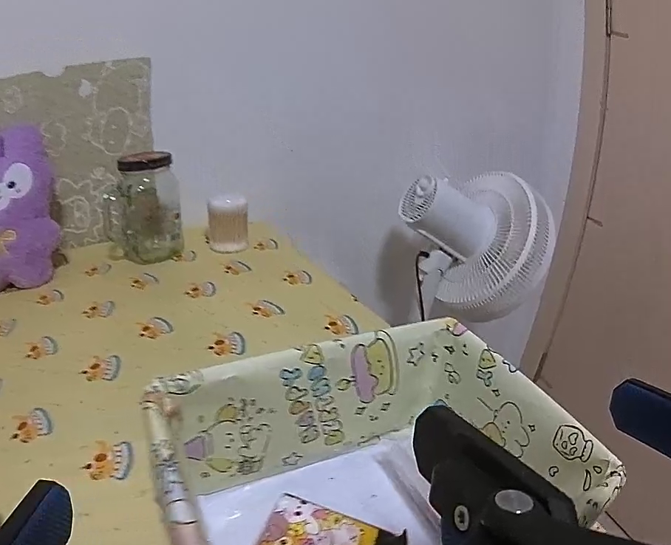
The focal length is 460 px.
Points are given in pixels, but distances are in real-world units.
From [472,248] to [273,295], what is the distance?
422 millimetres

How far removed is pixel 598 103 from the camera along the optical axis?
1.00 metres

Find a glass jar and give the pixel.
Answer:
(149,210)

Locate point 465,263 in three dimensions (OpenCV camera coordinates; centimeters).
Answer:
(23.5, -2.2, 80.4)

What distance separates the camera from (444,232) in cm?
76.1

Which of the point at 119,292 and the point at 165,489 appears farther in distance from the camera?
the point at 119,292

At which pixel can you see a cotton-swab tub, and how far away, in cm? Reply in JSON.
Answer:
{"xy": [228, 224], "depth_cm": 61.1}

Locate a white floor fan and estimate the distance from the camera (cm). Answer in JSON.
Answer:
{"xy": [485, 243], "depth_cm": 78.3}

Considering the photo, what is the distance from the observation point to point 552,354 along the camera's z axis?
1.26 metres

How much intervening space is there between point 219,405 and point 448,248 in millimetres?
640

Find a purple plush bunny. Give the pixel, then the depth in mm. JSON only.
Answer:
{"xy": [9, 210], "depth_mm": 458}

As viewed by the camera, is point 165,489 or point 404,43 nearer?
point 165,489

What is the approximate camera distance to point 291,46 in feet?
2.24

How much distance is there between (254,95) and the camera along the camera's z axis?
27.01 inches

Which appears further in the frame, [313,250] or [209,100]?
[313,250]

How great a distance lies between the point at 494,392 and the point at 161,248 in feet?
1.54

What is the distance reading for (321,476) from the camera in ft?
0.87

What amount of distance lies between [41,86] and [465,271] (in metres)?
0.74

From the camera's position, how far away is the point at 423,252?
0.80 meters

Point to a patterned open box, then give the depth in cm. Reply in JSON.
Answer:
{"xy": [168, 483], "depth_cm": 14.8}

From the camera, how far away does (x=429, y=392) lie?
29.8 cm

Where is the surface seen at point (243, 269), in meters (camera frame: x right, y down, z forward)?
(-0.116, -0.004, 0.572)
